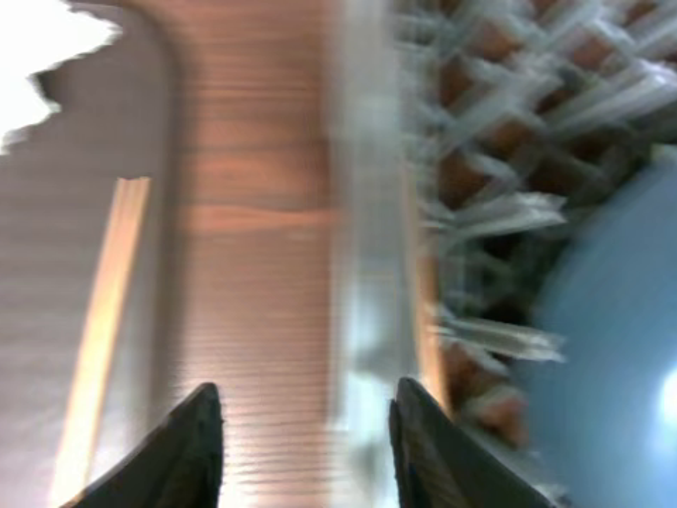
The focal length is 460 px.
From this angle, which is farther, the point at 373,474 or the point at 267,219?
the point at 267,219

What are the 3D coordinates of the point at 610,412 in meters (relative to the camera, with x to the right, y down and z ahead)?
(0.097, 0.057, 0.173)

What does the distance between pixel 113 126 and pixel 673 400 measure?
0.275 m

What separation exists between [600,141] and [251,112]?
7.78 inches

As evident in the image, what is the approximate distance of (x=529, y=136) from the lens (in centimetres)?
26.9

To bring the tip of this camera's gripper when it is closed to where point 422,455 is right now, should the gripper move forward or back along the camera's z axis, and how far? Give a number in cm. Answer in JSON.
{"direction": "back", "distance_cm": 2.2}

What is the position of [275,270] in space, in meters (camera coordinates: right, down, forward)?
(-0.035, 0.009, 0.250)

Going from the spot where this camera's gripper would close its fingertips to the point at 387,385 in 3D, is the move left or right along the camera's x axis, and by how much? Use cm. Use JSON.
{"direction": "right", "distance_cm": 2.6}

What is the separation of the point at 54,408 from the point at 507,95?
30.0 cm

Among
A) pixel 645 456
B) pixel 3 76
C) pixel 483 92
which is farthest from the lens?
pixel 483 92

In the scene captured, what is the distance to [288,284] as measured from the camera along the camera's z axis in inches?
9.88

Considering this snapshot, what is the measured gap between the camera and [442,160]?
0.259 meters

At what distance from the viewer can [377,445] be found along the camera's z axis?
182 mm

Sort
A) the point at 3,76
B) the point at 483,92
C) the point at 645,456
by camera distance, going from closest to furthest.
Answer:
1. the point at 645,456
2. the point at 3,76
3. the point at 483,92

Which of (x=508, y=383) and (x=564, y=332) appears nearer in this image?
(x=564, y=332)

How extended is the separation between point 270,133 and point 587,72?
0.187 metres

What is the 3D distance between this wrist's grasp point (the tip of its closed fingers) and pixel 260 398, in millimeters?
161

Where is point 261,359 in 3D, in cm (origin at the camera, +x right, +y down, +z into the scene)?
(-4.2, 5.7, 24.6)

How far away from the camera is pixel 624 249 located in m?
0.179

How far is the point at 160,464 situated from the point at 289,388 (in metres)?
0.193

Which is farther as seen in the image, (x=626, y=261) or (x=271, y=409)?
(x=271, y=409)

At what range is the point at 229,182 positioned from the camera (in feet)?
0.817

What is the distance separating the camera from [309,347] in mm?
251

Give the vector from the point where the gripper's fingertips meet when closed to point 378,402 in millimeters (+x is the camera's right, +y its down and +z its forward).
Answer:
(24, 24, 86)

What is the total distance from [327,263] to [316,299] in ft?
0.070

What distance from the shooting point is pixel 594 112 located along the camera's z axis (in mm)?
261

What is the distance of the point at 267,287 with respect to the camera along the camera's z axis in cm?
24.9
